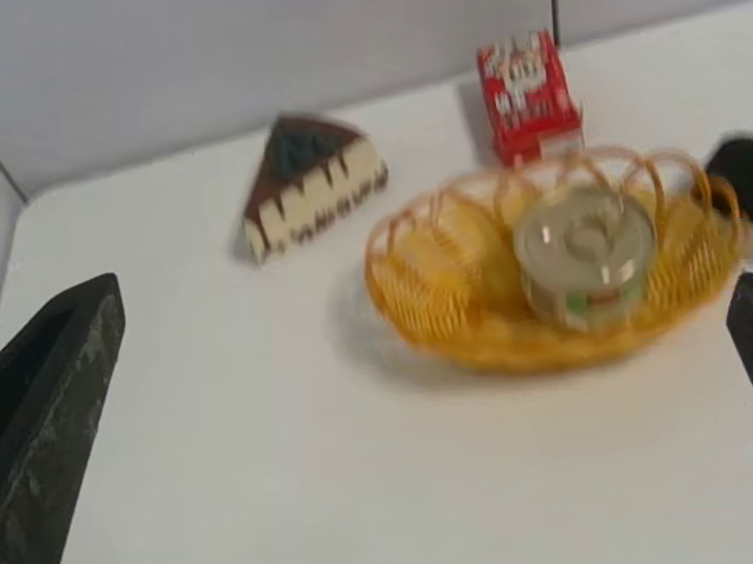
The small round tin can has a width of 6.4 cm.
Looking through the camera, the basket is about 43.6 cm away.
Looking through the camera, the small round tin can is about 39.7 cm away.
